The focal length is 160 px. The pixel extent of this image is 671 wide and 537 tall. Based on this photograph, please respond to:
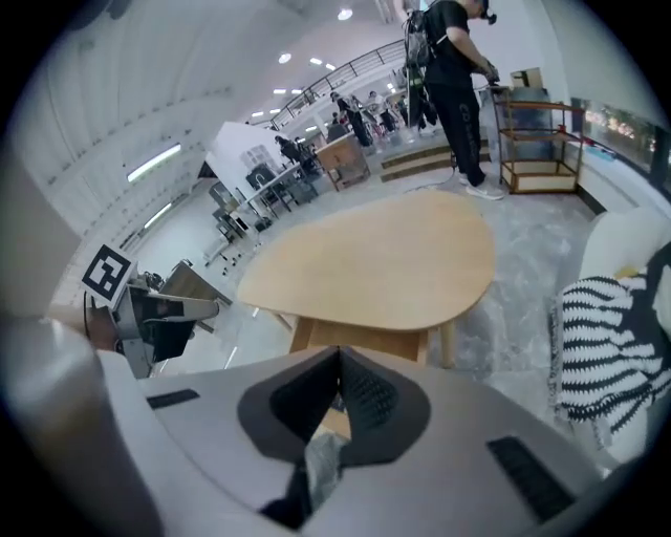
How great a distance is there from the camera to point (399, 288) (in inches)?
11.55

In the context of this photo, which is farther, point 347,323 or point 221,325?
point 221,325

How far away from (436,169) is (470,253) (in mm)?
1951

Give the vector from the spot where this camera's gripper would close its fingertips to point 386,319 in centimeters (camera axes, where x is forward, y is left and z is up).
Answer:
(15.9, -9.1, -3.6)

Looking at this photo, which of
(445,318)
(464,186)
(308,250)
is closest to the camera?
(445,318)

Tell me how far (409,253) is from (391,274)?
6.8 cm

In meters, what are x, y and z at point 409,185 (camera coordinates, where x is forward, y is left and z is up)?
(1.557, -0.789, 0.934)

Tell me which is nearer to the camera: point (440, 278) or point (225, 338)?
point (440, 278)

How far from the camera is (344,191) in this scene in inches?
96.80

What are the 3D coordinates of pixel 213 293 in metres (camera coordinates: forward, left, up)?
(1.563, 1.469, -0.286)

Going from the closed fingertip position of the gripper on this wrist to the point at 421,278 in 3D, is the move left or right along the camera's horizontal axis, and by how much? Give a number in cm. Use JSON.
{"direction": "right", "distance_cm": 16.8}

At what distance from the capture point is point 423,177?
1.544 m

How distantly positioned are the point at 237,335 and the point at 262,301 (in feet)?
3.526

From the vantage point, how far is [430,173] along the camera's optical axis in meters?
1.532

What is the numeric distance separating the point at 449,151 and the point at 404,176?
0.736 metres

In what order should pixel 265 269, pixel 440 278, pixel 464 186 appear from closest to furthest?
pixel 440 278
pixel 265 269
pixel 464 186

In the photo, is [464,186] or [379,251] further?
[464,186]

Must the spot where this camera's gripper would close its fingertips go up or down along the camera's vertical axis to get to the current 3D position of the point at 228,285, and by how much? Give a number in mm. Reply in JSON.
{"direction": "down", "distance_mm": 223}

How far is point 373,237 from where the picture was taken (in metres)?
0.444

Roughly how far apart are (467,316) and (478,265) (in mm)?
465

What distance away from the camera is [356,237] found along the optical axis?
1.595 ft

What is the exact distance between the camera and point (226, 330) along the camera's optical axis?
1349 mm

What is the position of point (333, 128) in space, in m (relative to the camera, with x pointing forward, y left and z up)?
(2.586, 0.094, 2.850)

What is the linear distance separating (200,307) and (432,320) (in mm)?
328

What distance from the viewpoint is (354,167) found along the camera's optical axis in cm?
241.6

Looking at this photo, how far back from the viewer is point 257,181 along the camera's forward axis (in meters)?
3.374

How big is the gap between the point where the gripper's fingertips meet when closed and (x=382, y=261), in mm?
289
